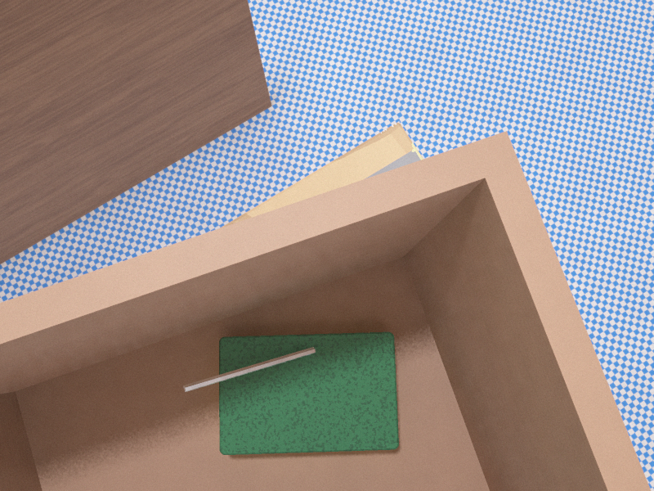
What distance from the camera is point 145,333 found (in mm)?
333

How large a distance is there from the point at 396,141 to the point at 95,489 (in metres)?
0.308

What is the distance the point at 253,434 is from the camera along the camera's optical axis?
0.383m

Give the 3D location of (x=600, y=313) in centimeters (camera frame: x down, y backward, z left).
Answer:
(11.8, -108.7, -47.8)

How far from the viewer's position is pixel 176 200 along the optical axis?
1.111m

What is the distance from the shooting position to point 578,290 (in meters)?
1.093

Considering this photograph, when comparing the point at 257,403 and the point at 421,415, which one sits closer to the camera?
the point at 257,403

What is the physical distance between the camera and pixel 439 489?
404 mm

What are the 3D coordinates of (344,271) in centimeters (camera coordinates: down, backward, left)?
(1.6, -37.9, -1.1)

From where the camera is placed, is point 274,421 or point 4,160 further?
point 4,160

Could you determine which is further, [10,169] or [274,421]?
[10,169]

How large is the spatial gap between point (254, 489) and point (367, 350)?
11.8 cm

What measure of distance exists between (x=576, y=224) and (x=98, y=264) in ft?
2.790

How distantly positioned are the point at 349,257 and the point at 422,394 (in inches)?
5.82

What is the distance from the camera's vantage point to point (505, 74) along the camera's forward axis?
114.8cm

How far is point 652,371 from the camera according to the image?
1073 millimetres

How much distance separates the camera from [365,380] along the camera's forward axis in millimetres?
388

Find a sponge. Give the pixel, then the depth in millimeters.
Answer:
[309, 394], 386 millimeters
